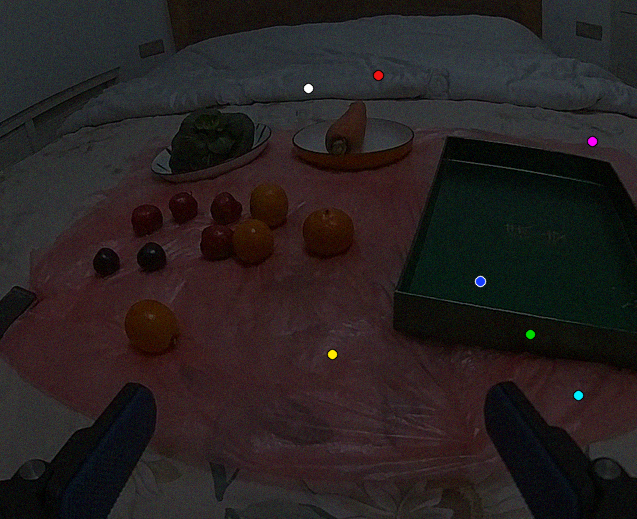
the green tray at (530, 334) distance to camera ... 22.0 cm
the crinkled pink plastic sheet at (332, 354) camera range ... 25.1 cm
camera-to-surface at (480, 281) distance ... 29.1 cm
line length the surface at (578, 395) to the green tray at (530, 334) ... 5.1 cm
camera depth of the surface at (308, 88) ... 83.4 cm
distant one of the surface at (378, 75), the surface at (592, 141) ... The surface at (378, 75)
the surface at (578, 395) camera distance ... 19.1 cm
